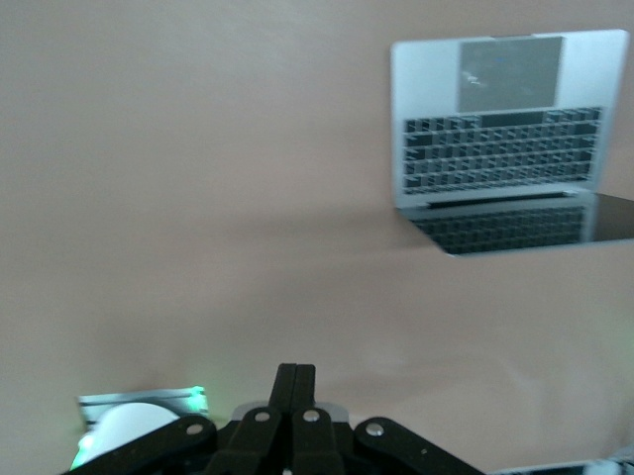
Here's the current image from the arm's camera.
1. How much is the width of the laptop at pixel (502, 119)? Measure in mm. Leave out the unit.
305
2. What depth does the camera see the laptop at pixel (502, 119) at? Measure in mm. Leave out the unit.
507
